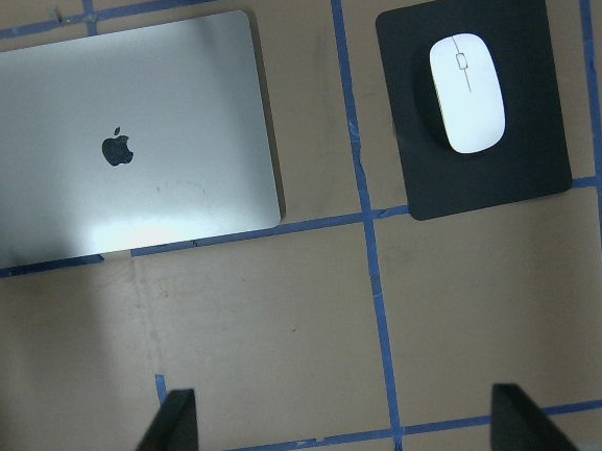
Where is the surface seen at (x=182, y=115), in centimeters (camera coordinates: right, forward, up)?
(-11.9, 48.7, 11.1)

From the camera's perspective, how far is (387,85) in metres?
0.481

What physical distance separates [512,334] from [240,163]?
337 millimetres

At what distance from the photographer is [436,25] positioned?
0.472m

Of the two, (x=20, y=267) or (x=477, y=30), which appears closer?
(x=477, y=30)

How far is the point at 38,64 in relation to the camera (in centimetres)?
48.6

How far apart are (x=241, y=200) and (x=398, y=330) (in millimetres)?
215

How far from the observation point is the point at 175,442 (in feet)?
0.404

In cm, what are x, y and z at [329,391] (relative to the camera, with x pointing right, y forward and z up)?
(3.1, 52.7, -18.0)

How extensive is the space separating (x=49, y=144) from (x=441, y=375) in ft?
1.559

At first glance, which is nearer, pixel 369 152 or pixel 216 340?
pixel 369 152

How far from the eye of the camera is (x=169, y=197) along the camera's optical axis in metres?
0.498

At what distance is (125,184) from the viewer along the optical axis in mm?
498

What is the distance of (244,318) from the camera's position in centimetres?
51.9

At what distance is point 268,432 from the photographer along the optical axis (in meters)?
0.536

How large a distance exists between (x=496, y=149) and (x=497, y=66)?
0.081 meters

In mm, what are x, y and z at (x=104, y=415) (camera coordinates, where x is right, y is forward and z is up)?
(-218, 541, -211)

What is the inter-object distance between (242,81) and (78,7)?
7.07 inches

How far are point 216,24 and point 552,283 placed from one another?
431mm

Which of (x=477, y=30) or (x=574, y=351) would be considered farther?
(x=574, y=351)

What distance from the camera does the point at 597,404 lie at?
519mm
